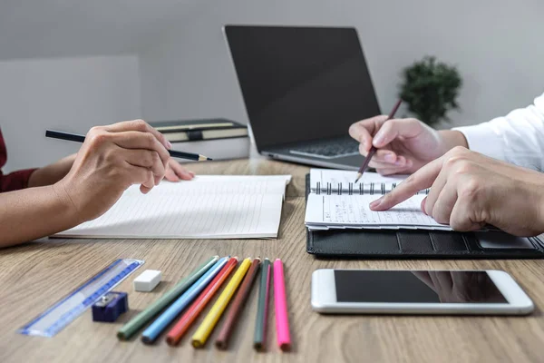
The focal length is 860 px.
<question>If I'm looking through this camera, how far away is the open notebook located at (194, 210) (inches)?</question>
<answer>That's 33 inches.</answer>
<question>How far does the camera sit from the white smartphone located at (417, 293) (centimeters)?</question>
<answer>Approximately 62 centimeters.</answer>
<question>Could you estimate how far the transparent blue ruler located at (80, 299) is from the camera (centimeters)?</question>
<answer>Around 63 centimeters.</answer>
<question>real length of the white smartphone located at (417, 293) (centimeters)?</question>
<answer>That's around 16 centimeters.</answer>
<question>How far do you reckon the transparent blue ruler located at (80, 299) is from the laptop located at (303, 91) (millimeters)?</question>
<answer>I'd say 657 millimeters.</answer>
